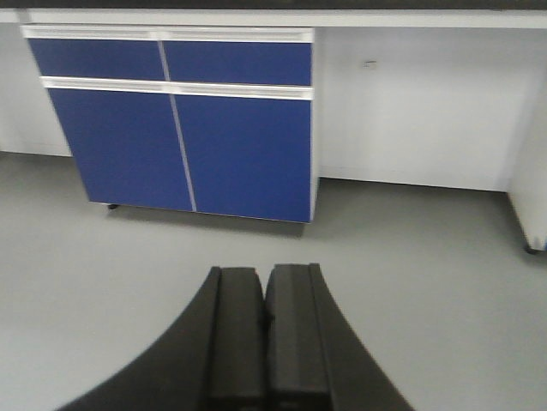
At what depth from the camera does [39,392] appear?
3.322 ft

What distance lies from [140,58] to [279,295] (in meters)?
1.106

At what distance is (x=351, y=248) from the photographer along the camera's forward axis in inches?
53.58

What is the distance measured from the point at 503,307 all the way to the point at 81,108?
4.247 feet

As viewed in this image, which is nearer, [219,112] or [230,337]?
[230,337]

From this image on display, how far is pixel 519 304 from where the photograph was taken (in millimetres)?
1169

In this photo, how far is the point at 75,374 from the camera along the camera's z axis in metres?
1.049

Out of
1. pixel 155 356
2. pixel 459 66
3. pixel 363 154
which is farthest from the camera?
pixel 363 154

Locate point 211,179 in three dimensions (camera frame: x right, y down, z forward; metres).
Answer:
(-0.191, -0.079, 1.292)

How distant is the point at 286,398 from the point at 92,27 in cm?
117.3

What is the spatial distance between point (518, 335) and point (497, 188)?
61.6cm

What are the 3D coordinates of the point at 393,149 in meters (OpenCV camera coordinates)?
(0.424, -0.199, 1.503)

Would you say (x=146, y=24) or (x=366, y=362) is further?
(x=146, y=24)

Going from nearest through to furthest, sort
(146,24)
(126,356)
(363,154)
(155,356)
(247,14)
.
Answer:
(155,356), (247,14), (146,24), (126,356), (363,154)

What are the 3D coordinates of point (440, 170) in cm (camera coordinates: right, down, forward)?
(59.5, -12.7, 152.4)

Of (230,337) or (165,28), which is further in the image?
(165,28)

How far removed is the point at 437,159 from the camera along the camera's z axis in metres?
1.497

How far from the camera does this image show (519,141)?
1404mm

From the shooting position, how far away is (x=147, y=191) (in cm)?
137.2

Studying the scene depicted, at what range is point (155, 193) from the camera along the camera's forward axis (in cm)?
137.0

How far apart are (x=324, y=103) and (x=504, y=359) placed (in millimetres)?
896

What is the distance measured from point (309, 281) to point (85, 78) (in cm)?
121.1

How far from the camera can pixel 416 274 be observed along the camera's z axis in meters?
1.267
